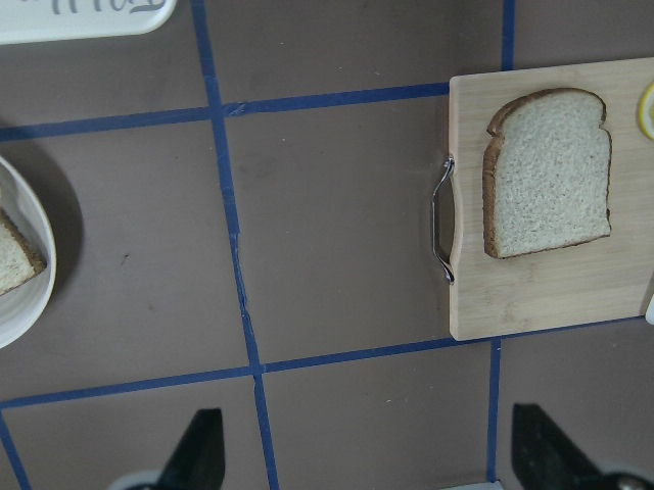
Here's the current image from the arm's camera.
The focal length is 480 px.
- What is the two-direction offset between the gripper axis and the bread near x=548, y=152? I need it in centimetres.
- Move the gripper 16.5cm to the right and 10.7cm up.
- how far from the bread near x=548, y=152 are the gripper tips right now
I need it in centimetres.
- 30.9cm from the fingertips.
